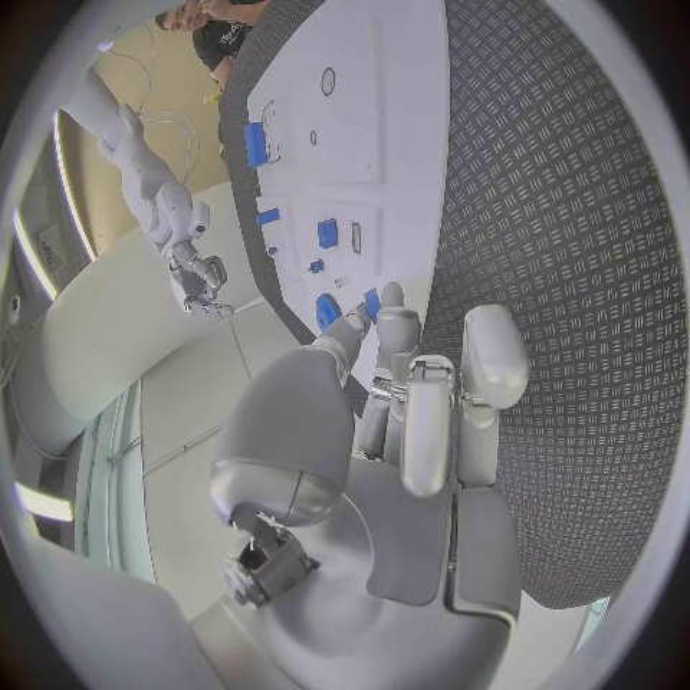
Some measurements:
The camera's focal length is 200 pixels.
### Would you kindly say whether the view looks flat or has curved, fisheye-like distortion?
Curved, fisheye-like distortion.

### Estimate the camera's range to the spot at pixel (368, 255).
17.7 centimeters.

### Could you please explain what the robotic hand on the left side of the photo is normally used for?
It is normally used for grasping and handling objects.

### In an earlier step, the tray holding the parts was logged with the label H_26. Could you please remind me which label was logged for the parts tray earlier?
H_26

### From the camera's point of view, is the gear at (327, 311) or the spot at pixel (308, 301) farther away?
The spot at pixel (308, 301).

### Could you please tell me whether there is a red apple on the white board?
No, there isn't.

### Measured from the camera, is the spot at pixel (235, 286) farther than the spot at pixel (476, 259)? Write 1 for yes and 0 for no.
1

